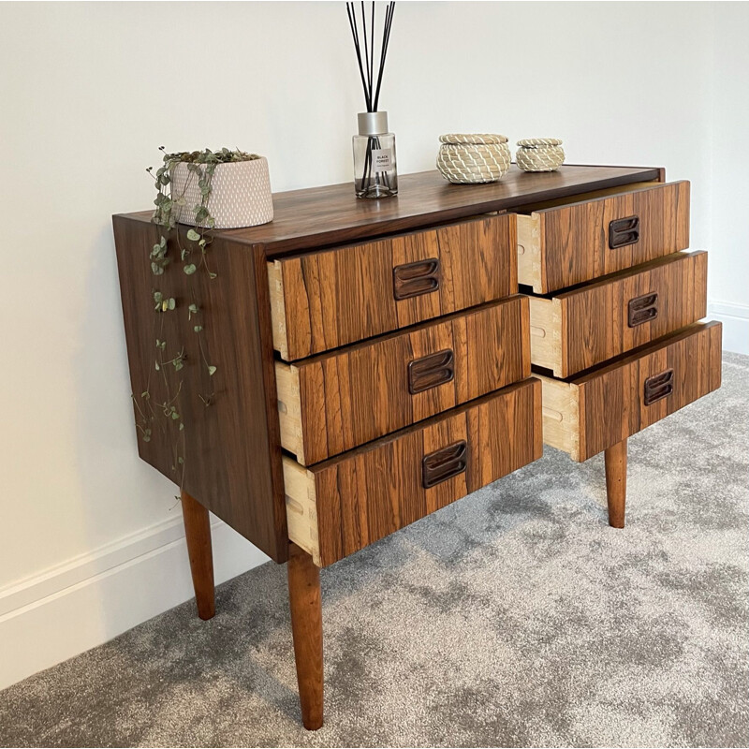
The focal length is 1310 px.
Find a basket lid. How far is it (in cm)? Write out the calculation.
Position in the image: (473, 139)
Opposite edges: (439, 138), (506, 139)
Span in the image = √((506 − 439)² + (139 − 138)²) = 67 px
Physical span ≈ 12.1 cm
Distance = focal length × physical span / span in the image = 1310 × 12.1 / 67 = 236.6 cm
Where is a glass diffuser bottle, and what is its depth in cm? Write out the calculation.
Position in the image: (374, 157)
Opposite edges: (372, 111), (376, 197)
Span in the image = √((376 − 372)² + (197 − 111)²) = 86 px
Physical span ≈ 14.6 cm
Distance = focal length × physical span / span in the image = 1310 × 14.6 / 86 = 222.4 cm
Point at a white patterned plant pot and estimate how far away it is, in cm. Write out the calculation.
Position in the image: (227, 194)
Opposite edges: (171, 191), (271, 195)
Span in the image = √((271 − 171)² + (195 − 191)²) = 100 px
Physical span ≈ 14.9 cm
Distance = focal length × physical span / span in the image = 1310 × 14.9 / 100 = 195.2 cm
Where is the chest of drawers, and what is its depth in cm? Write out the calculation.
Position in the image: (414, 359)
Opposite edges: (142, 457), (704, 256)
Span in the image = √((704 − 142)² + (457 − 256)²) = 597 px
Physical span ≈ 94.3 cm
Distance = focal length × physical span / span in the image = 1310 × 94.3 / 597 = 206.9 cm
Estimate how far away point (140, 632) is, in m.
2.38
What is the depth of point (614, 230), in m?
2.26
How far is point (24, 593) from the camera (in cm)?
224.7
